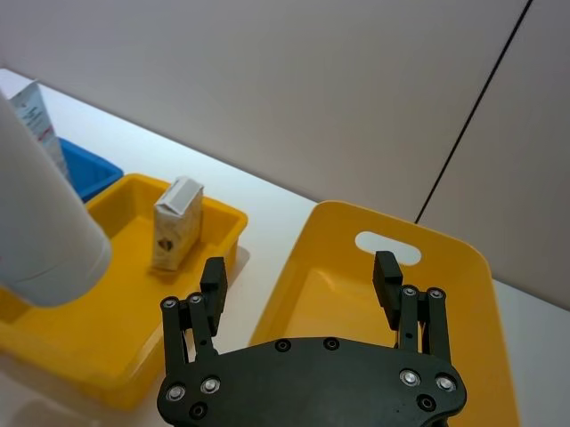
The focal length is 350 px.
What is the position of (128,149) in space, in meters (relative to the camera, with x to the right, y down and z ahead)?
(-0.276, -0.110, 0.609)

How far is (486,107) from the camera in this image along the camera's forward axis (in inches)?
15.94

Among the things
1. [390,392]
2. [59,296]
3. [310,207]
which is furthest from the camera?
[310,207]

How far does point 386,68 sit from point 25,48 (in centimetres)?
70.9

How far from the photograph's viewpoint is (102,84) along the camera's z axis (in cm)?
65.7

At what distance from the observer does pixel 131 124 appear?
2.192ft

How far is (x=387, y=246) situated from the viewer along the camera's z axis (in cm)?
53.3

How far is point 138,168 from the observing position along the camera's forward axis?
0.58 meters

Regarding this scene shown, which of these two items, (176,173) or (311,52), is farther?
(176,173)

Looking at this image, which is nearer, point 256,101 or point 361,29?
point 361,29

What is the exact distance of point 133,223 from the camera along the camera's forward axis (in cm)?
47.5

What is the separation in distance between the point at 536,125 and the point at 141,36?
0.57 metres

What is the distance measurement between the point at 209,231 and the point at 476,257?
321 mm

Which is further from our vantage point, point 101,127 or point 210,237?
point 101,127

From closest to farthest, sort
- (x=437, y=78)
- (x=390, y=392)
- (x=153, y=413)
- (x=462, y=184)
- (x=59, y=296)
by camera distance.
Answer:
1. (x=390, y=392)
2. (x=59, y=296)
3. (x=153, y=413)
4. (x=437, y=78)
5. (x=462, y=184)

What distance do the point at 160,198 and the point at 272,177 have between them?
25.9cm

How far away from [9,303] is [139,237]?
0.15 metres

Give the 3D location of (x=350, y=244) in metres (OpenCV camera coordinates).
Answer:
(0.079, 0.039, 0.436)

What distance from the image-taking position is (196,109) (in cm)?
59.4

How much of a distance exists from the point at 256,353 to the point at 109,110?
709 mm

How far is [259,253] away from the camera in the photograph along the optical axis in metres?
0.49

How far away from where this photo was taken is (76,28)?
608 millimetres

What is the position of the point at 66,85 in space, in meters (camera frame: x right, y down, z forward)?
(-0.445, -0.257, 0.700)
